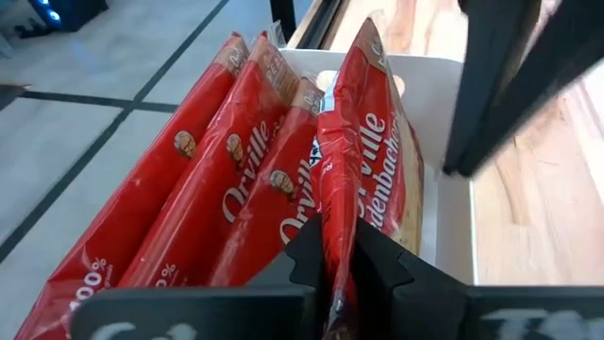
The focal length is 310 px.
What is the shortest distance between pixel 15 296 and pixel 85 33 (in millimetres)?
2160

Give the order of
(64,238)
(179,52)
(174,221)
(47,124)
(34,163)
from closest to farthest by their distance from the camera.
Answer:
(174,221)
(64,238)
(34,163)
(47,124)
(179,52)

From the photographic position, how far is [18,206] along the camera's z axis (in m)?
1.302

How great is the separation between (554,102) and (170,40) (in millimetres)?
2410

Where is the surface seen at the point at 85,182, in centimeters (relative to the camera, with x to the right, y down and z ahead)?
(-98.1, 4.3, 135.3)

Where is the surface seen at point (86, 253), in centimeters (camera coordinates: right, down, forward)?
(-7.2, 2.6, 9.9)

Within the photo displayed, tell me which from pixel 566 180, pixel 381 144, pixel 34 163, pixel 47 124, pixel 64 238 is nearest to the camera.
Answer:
pixel 381 144

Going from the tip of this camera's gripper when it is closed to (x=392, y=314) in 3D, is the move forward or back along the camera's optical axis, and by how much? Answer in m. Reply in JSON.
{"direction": "back", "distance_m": 0.051}

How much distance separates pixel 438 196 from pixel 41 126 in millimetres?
2134

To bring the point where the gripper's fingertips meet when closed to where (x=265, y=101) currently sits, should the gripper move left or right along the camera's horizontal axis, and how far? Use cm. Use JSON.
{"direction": "left", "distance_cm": 2.9}

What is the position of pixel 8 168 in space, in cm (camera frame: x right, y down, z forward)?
(-143.1, -2.2, 146.3)

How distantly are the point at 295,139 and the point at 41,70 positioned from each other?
8.891 ft

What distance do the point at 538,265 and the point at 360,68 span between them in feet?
0.513

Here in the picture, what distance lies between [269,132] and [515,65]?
3.85 inches

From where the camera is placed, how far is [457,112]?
111mm

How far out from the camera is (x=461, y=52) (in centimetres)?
32.0

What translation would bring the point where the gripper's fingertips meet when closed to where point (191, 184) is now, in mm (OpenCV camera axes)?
(-51, -15, 2)

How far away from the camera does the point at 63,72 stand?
6.623 ft

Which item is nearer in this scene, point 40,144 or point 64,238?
point 64,238

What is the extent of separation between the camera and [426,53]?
0.324 m

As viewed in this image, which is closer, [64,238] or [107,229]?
[107,229]

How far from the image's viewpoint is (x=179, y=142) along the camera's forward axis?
0.411 feet

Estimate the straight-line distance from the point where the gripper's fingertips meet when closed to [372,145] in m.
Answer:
0.036

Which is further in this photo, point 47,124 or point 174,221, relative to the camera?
point 47,124

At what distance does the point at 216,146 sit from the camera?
12.0cm

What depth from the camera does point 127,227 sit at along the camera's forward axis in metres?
0.108

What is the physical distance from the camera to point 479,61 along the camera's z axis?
10.6 centimetres
